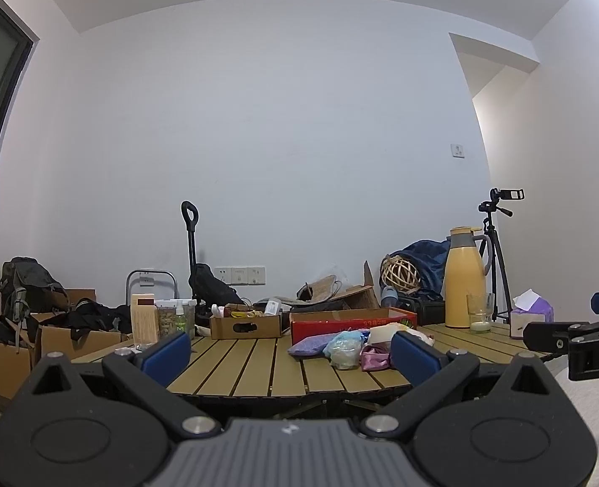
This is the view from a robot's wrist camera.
What is the depth value of the surface at 208,25? Use a full sentence.
The surface at 208,25 lies at roughly 1.73 meters from the camera.

Between the surface at 379,59 and the surface at 467,296, which is nearer the lens? Use a full sentence.
Out of the surface at 467,296 and the surface at 379,59, closest to the camera is the surface at 467,296.

From the camera, how far is the surface at 256,51? Use a full sentence.
The distance from the camera to the surface at 256,51 is 1.70 meters.

In the actual world, the surface at 223,176 is how far from the surface at 208,25? Use a full sentence.
The surface at 223,176 and the surface at 208,25 are 1.20 meters apart.

depth from camera for the surface at 534,389
Use a full sentence.
In camera coordinates, the surface at 534,389 has a depth of 0.07 meters.

How distant is the surface at 534,389 from the surface at 379,59? Use a full sentence.
The direct distance between the surface at 379,59 and the surface at 534,389 works out to 2.13 meters.

How far into the scene is the surface at 223,176, counting from the camera? Use a full sentence.
From the lens, the surface at 223,176 is about 1.60 meters away.

